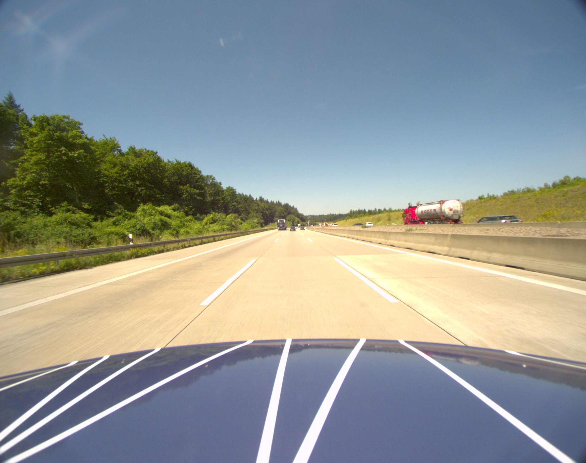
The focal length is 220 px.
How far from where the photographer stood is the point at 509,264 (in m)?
7.18

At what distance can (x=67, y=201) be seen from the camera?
25.9m

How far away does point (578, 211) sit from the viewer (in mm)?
24848

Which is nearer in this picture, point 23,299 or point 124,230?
point 23,299

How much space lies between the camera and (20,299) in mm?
5505

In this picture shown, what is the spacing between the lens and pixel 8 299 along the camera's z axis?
5480 millimetres

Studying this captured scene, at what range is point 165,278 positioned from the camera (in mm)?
7455

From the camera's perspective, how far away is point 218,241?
24.9 m

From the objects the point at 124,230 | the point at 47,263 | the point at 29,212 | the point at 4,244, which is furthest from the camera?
the point at 29,212

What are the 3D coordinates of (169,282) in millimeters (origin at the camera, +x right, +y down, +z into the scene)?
(-3944, 1613, 6900)

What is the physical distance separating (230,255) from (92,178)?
30.5 meters

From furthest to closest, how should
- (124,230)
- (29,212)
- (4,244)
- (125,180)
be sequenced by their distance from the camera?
(125,180), (29,212), (124,230), (4,244)

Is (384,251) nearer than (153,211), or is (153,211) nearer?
(384,251)

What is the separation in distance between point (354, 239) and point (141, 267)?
743 inches

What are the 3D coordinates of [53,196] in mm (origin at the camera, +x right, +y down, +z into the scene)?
(-26931, -3954, 23996)

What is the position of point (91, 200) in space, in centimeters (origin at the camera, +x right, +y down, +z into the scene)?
(-3089, -479, 3293)

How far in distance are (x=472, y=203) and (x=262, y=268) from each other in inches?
1188

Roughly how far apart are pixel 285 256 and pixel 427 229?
1044 cm

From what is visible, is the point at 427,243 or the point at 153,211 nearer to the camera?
the point at 427,243

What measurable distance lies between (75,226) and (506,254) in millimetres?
22950

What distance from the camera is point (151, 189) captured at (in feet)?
143

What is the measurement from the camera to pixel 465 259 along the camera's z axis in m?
9.07

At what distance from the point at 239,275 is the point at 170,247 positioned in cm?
1111
